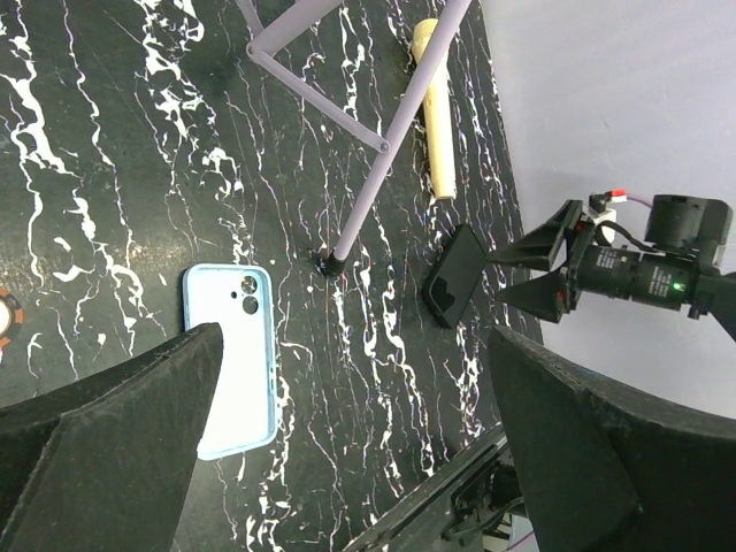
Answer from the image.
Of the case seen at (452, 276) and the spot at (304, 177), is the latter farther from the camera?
No.

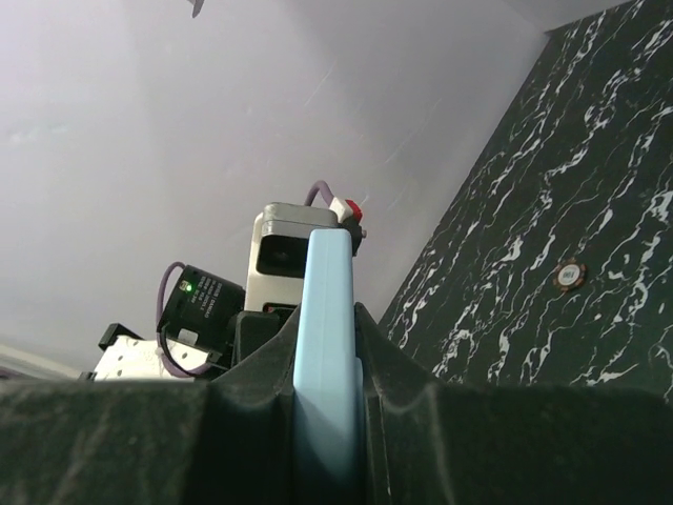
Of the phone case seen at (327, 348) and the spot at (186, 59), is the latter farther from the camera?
Yes.

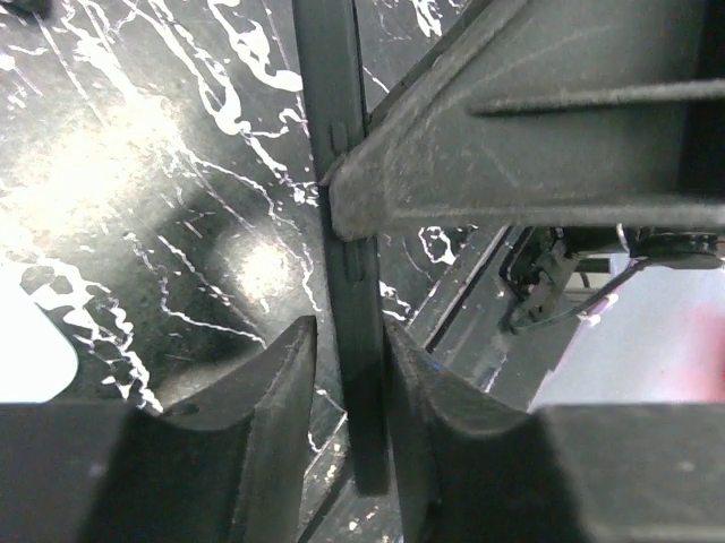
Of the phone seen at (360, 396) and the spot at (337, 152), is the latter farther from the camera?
No.

